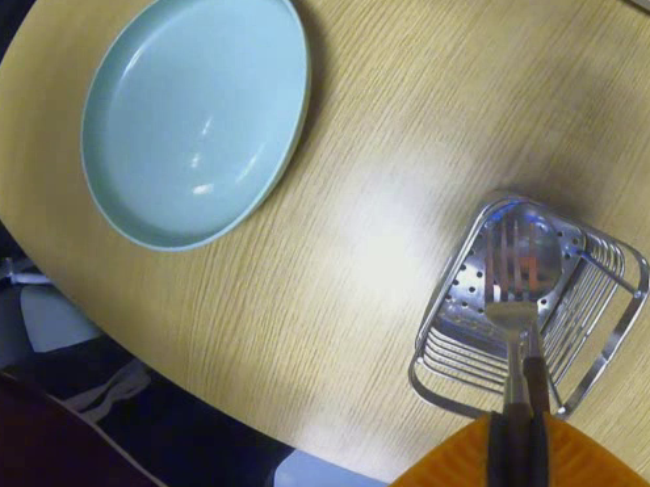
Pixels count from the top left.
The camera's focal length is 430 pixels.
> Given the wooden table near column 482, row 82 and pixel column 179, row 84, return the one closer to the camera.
wooden table near column 482, row 82
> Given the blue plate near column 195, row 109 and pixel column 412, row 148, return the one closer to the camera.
pixel column 412, row 148
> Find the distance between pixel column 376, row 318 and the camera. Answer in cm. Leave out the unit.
27.7
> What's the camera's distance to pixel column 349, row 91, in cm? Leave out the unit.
25.7
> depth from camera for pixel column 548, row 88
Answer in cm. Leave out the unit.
21.5
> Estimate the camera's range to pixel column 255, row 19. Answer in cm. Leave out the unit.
26.0
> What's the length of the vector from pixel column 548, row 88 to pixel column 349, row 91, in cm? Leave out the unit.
12.2
